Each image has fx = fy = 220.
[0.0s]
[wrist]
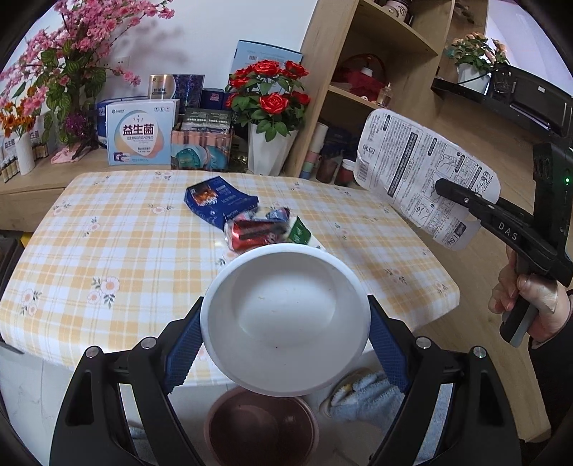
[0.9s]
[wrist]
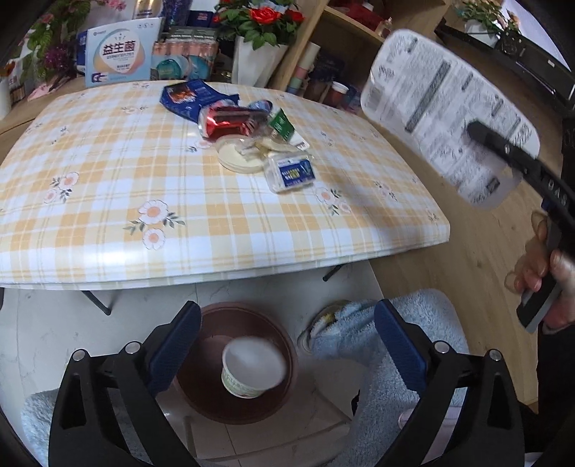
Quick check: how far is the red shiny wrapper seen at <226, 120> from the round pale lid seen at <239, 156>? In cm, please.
around 6.5 cm
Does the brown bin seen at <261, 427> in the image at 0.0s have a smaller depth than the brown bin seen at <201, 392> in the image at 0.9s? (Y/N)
N
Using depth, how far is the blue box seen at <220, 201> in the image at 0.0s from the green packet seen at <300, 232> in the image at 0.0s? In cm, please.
around 21.7 cm
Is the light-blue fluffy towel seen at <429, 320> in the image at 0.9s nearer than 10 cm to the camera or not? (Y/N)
N
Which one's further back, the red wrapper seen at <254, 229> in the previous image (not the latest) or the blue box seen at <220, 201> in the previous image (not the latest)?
the blue box
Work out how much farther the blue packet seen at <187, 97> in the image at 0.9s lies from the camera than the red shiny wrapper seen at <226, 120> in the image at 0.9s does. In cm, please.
around 8.0 cm
